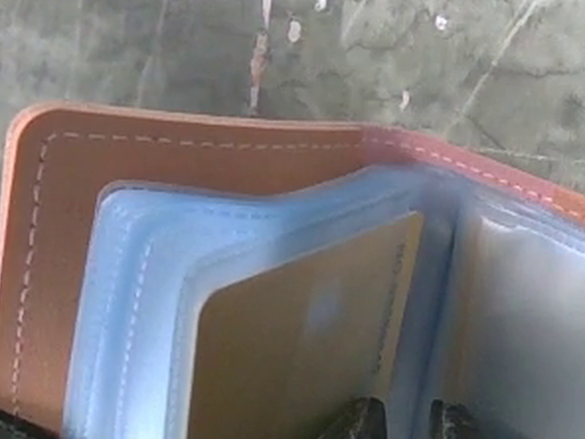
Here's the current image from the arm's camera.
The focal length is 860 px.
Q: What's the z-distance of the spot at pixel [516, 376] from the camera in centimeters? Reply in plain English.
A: Maybe 13.3 cm.
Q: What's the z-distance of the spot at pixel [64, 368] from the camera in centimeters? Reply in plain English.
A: Maybe 12.7 cm.
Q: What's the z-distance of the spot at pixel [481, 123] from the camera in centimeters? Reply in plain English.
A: Maybe 14.4 cm.
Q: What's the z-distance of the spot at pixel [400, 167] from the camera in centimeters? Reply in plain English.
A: Maybe 14.8 cm.
